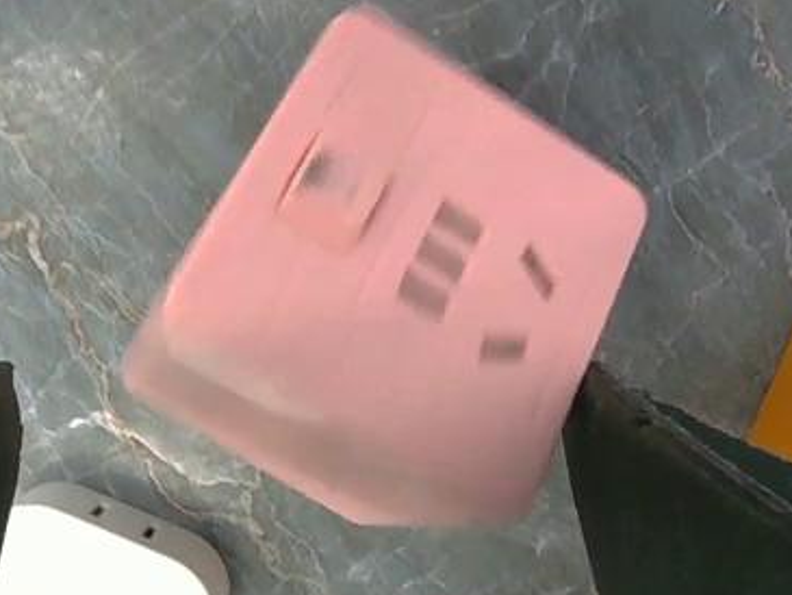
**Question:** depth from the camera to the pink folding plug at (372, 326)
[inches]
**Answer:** The camera is 5.1 inches from the pink folding plug at (372, 326).

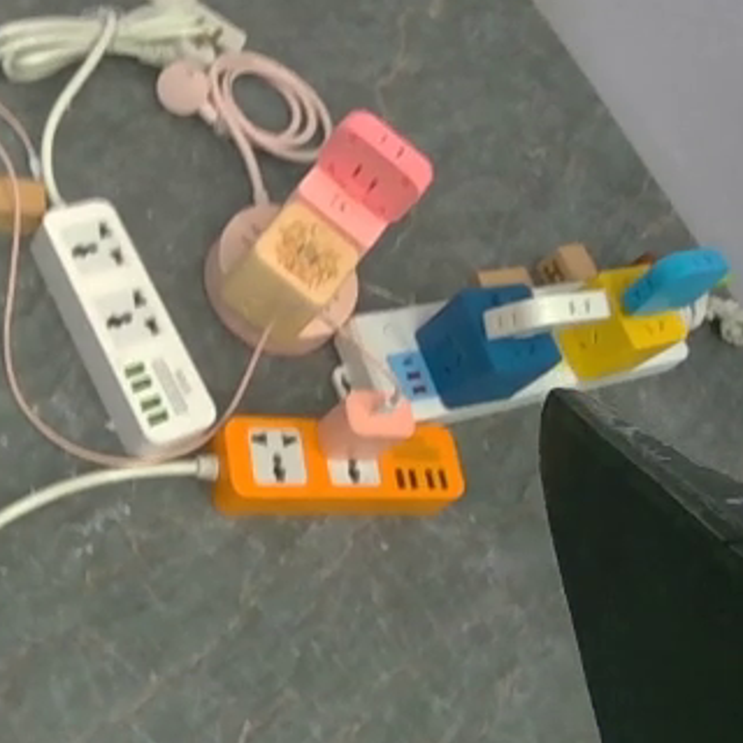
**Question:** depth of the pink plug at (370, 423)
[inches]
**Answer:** The camera is 22.4 inches from the pink plug at (370, 423).

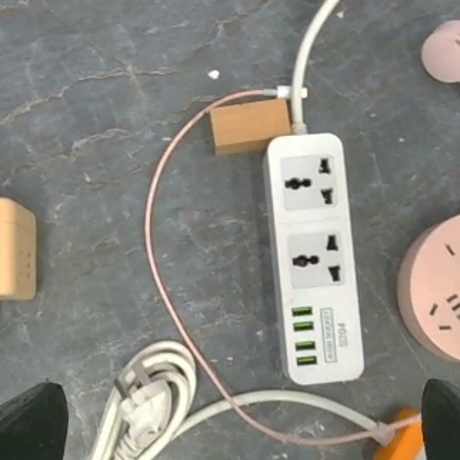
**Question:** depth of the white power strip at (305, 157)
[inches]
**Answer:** The camera is 15.5 inches from the white power strip at (305, 157).

